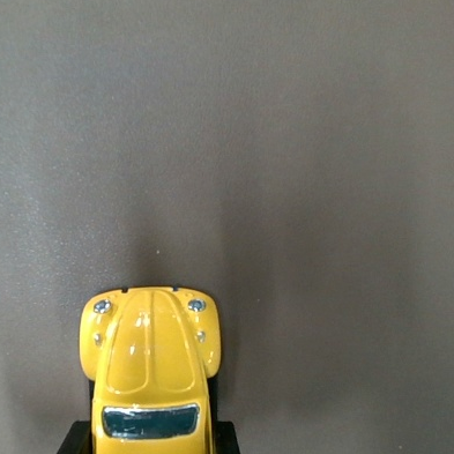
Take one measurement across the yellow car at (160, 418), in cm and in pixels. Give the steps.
Real size ≈ 3.6 cm
Endpoints: (91, 418), (210, 418)
Size in pixels = 210 − 91 = 119 px
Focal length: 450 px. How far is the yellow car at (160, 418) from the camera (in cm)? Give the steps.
Distance = focal length × real size ÷ size in pixels = 450 × 3.6 ÷ 119 = 13.6 cm
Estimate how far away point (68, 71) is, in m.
0.150
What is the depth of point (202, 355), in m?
0.146
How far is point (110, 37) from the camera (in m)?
0.149
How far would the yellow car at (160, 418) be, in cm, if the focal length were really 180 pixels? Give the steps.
Distance = focal length × real size ÷ size in pixels = 180 × 3.6 ÷ 119 = 5.4 cm
